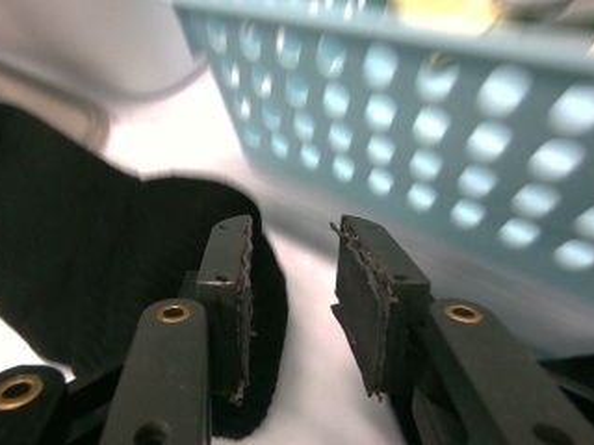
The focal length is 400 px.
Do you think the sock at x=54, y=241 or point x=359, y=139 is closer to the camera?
Point x=359, y=139.
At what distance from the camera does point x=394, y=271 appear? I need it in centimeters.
Around 8 cm.
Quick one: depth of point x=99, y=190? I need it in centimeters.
Around 19 cm.
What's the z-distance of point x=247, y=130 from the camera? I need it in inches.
Around 7 in.
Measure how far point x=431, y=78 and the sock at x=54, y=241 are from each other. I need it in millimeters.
Around 164 mm.
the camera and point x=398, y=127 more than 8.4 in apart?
Nope.
